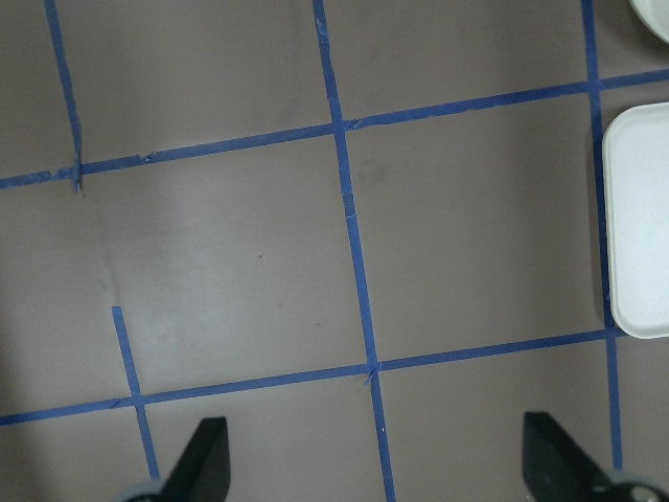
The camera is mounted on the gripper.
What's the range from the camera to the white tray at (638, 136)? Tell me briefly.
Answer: 17.7 in, roughly.
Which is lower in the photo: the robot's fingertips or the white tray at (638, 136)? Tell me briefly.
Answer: The robot's fingertips are lower in the photo.
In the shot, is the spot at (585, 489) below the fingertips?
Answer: Yes.
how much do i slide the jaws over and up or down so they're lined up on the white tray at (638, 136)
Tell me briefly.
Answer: It needs 10.6 in to the right and 5.4 in up.
